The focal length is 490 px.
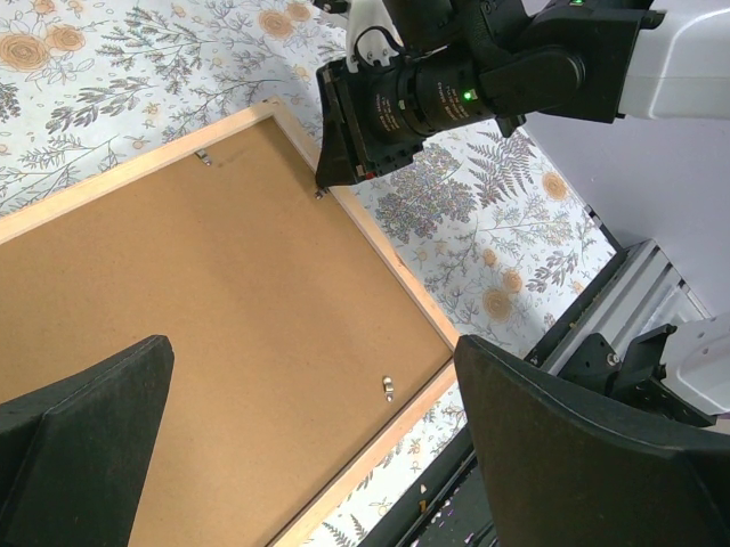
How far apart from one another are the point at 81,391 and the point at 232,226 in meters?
0.37

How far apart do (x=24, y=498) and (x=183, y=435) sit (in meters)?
0.33

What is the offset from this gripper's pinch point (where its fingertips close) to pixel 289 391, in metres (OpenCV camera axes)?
(-0.051, 0.082, 0.274)

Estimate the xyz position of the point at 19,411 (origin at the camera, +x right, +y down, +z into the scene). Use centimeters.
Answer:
(-6.0, 2.4, 7.9)

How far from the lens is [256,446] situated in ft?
1.29

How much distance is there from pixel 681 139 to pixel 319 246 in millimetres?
491

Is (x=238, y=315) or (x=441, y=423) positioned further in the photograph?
(x=441, y=423)

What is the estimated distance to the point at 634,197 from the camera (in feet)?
2.38

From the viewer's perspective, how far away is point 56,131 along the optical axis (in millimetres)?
401

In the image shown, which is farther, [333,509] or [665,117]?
[333,509]

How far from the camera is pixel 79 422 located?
85mm

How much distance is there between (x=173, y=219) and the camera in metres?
0.42

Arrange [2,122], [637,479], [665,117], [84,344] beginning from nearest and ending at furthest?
1. [637,479]
2. [665,117]
3. [84,344]
4. [2,122]

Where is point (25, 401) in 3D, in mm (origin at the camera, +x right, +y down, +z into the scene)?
(-62, 23, 83)

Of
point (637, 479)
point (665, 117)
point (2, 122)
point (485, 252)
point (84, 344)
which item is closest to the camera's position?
point (637, 479)

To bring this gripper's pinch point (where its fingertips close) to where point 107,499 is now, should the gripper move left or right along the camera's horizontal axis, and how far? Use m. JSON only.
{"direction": "left", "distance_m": 0.039}

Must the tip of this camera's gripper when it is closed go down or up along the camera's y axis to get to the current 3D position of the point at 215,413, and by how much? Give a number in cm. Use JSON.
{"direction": "down", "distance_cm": 9.3}

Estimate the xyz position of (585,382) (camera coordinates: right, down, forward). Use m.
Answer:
(0.243, 0.121, 0.562)

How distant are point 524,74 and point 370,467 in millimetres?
330

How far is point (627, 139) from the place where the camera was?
688mm

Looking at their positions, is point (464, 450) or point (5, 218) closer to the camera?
point (5, 218)

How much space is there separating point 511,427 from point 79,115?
45.3 centimetres

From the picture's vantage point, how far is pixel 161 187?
0.43 metres

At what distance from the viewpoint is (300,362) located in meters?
0.44

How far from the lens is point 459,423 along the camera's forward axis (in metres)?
0.49

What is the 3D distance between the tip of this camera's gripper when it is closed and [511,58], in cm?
24.6

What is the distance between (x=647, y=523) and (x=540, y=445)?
0.03 meters
